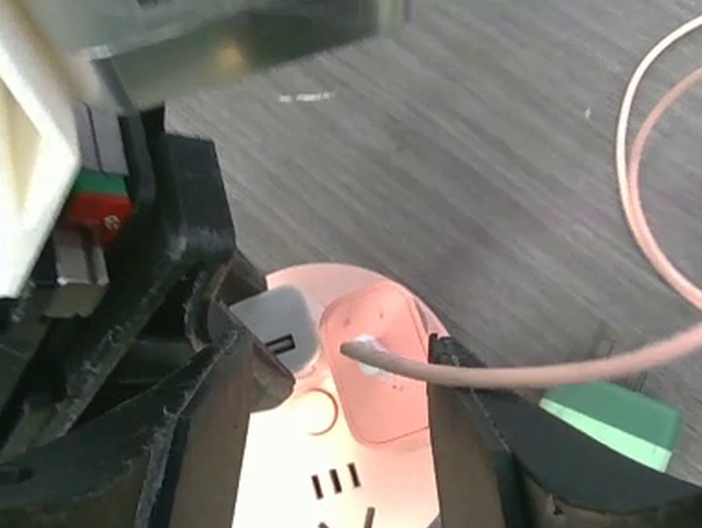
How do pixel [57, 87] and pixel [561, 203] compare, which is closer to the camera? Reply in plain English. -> Pixel [57, 87] is nearer the lens.
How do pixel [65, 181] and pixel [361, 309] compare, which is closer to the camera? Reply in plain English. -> Pixel [65, 181] is nearer the lens.
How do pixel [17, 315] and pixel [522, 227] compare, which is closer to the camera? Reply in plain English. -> Pixel [17, 315] is nearer the lens.
